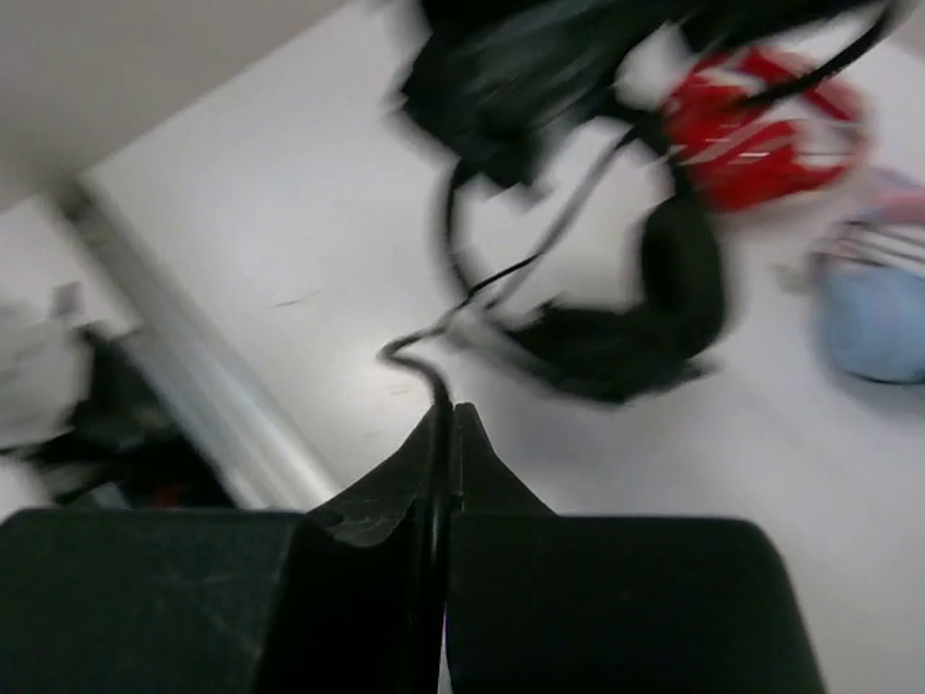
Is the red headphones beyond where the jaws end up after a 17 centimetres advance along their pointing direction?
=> yep
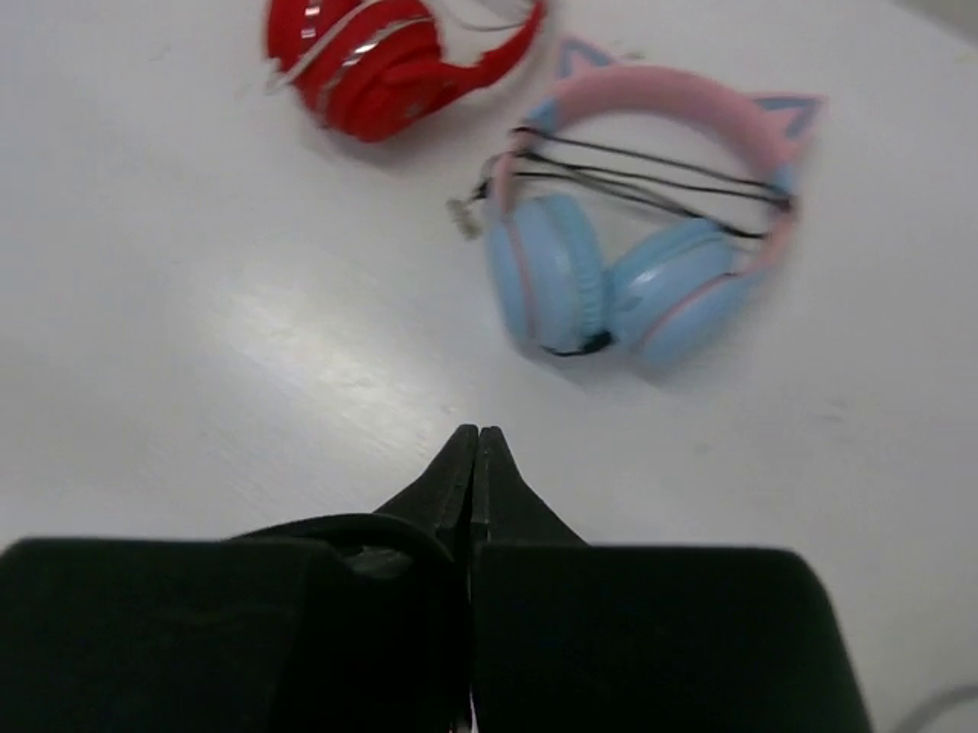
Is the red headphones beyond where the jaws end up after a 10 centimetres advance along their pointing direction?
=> yep
